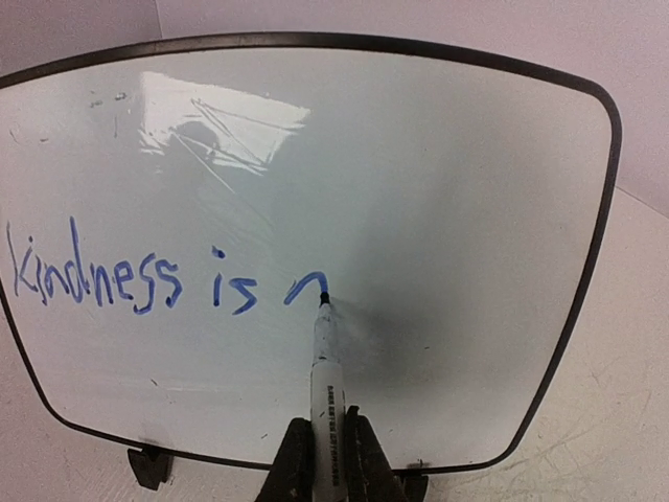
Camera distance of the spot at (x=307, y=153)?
11.3cm.

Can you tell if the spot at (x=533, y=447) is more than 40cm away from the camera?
No.

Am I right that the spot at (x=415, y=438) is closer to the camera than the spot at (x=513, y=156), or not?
No.

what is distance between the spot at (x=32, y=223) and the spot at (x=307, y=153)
12.6cm.

